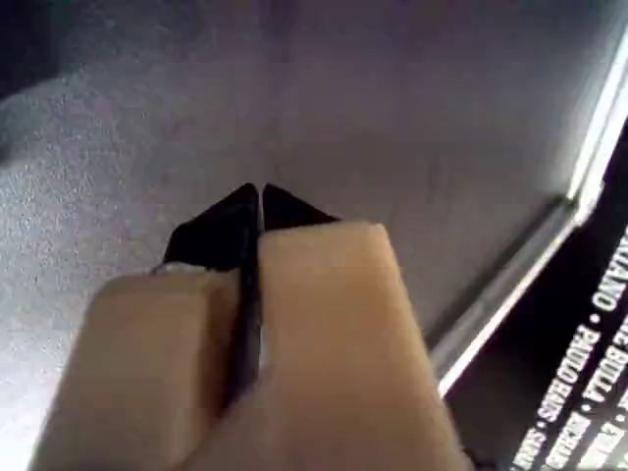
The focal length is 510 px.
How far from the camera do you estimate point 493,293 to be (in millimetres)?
442

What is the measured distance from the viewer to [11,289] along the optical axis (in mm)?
179
